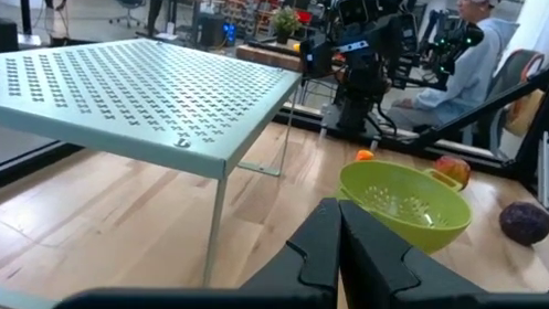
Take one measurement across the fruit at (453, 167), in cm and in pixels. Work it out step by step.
Real size ≈ 5.7 cm
Edge pixels: (441, 158), (468, 179)
Size in pixels = √((468 − 441)² + (179 − 158)²) = 34 px
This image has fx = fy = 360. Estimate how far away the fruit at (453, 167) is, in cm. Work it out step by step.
Depth = focal length × real size / size in pixels = 360 × 5.7 / 34 = 60.4 cm
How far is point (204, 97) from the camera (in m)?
0.29
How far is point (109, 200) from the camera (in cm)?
39.3
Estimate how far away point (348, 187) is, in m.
0.43
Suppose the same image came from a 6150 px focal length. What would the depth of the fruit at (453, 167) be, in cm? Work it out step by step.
Depth = focal length × real size / size in pixels = 6150 × 5.7 / 34 = 1031.0 cm
